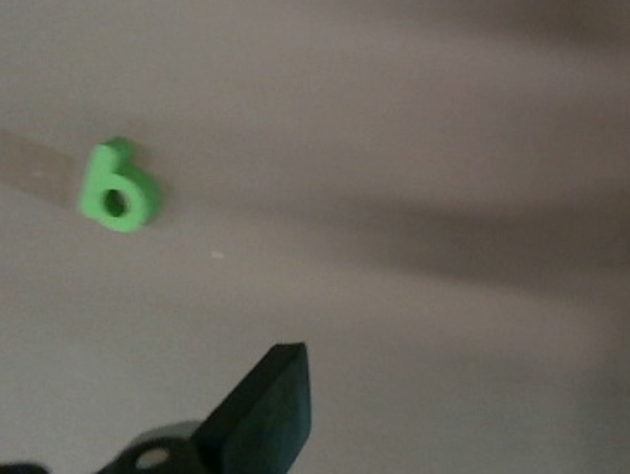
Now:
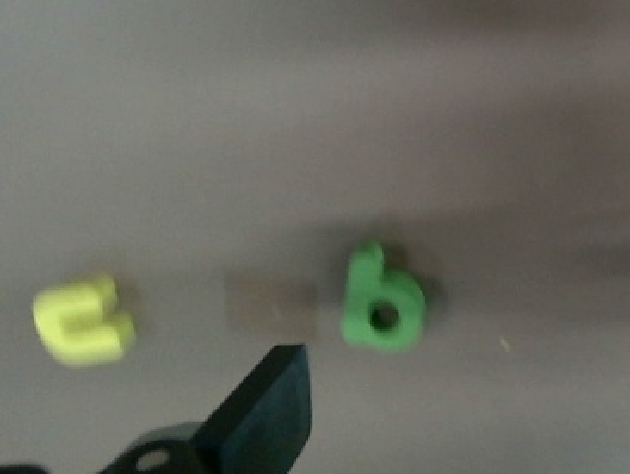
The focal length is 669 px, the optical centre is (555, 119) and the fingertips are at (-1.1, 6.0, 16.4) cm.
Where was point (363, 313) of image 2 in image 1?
[98, 194]
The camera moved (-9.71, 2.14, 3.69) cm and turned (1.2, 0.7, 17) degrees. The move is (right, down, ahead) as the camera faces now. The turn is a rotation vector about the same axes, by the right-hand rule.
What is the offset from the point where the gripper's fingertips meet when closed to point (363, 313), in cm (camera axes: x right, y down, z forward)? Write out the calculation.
Match in image 1: (98, 194)
Lens distortion: small
Without the rotation = (98, 194) rotated by (-1.2, -0.7, -17) degrees = (129, 342)
Disparity in x = 129 - 363 = -234 px
Pixels from centre = 129 - 555 = -426 px
Depth = (focal length * move right - pixels from centre * move ahead) / disparity = (669 * (-9.71) - (-426) * 3.69) / (-234) = (-6495.99 - (-1571.94)) / (-234) = -4924.05 / (-234) = 21.0 cm
Right of the camera = (x - centre x) * depth / focal length = (363 - 555) * 21.0 / 669 = -6.0 cm
Down from the camera = (y - centre y) * depth / focal length = (313 - 119) * 21.0 / 669 = 6.1 cm
From the fingertips = (right, down, depth) - fingertips = (-6.0, 6.1, 21.0) - (-1.1, 6.0, 16.4) = (-4.9, 0.1, 4.6) cm
If I closed now, would that point be between the fingertips? no
